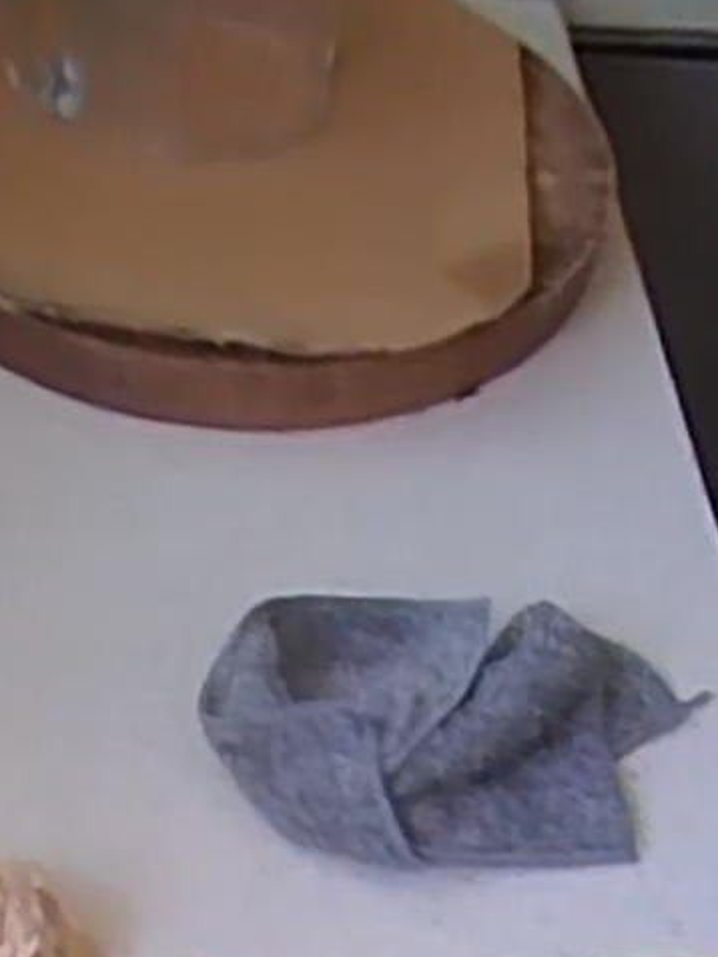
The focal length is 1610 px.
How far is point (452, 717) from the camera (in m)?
0.618
